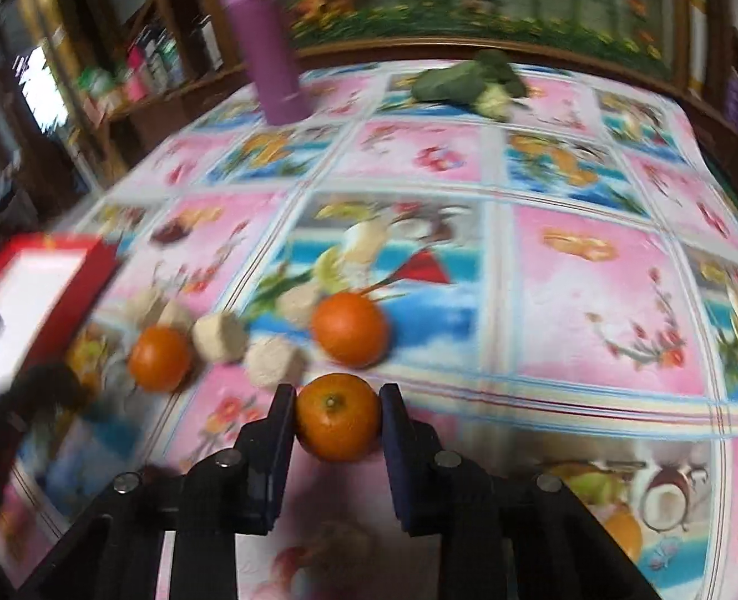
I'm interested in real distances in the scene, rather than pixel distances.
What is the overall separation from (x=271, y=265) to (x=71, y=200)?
13.135 ft

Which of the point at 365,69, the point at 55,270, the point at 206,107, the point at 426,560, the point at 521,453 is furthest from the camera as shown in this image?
the point at 206,107

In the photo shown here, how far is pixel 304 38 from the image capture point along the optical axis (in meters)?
1.020

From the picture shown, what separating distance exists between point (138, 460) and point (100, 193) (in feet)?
8.367

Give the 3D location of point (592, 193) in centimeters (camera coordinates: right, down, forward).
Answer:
(18.1, -8.5, 22.1)

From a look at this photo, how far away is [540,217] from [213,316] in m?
0.208

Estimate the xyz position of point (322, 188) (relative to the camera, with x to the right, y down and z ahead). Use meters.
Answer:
(-0.035, -0.087, 0.256)

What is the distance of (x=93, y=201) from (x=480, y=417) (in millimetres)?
3715

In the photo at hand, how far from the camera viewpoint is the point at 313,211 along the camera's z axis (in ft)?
0.778

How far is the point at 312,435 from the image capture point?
0.103 meters

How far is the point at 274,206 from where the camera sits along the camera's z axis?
9.81 inches

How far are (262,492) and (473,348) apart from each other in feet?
0.373

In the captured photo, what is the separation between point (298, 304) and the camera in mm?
163

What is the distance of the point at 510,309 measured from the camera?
16.3 centimetres

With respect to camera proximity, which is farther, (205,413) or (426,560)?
(205,413)

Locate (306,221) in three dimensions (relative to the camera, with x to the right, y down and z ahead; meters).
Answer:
(-0.043, -0.054, 0.230)

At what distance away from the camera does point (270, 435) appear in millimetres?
86

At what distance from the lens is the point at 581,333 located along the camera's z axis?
0.148 m

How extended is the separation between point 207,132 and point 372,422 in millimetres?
480

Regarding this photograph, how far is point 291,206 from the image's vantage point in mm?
246

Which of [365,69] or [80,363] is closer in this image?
[80,363]

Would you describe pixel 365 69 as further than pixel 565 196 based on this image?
Yes

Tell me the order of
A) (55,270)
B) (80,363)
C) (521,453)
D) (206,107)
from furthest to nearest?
(206,107) > (55,270) > (80,363) > (521,453)
